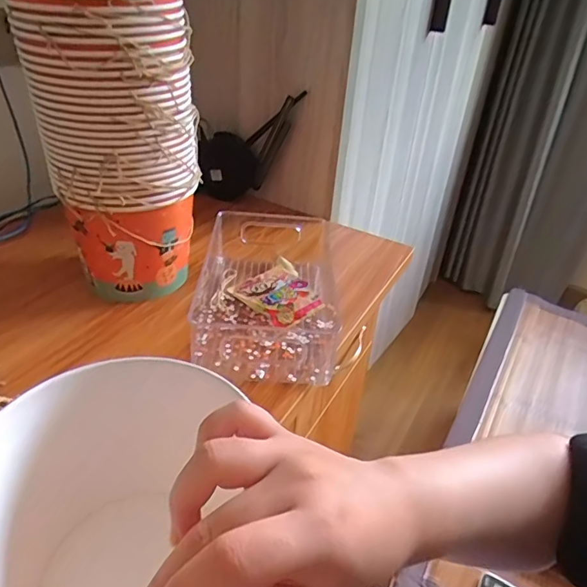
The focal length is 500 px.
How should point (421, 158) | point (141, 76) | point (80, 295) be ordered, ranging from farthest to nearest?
point (421, 158) > point (80, 295) > point (141, 76)

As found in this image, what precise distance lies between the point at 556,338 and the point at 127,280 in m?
1.079

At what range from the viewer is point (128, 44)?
449 mm

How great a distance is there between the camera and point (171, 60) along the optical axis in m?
0.492

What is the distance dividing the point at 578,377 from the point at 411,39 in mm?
816

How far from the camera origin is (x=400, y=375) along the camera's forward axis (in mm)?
1765

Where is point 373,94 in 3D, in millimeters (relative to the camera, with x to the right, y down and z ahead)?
(142, -352, 870)

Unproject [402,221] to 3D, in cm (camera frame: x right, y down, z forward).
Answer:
(28.4, -18.7, 128.5)

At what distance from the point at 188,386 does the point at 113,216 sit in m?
0.279

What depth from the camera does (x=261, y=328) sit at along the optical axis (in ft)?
1.935

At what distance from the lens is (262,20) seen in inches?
28.74

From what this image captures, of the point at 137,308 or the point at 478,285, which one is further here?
the point at 478,285

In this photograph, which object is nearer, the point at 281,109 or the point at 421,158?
the point at 281,109

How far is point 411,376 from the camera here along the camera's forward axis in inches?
69.68

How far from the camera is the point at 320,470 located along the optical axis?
22.9cm

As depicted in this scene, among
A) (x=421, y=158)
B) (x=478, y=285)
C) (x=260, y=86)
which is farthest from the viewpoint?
(x=478, y=285)

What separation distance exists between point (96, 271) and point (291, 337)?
0.250 m

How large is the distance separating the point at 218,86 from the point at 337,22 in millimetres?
221

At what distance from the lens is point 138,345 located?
1.809 feet

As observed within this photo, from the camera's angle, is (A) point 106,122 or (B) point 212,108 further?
(B) point 212,108

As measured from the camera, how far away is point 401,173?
1.128 meters

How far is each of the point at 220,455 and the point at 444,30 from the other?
949 millimetres

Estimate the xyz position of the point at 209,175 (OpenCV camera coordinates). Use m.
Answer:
(-0.146, -0.205, 0.860)
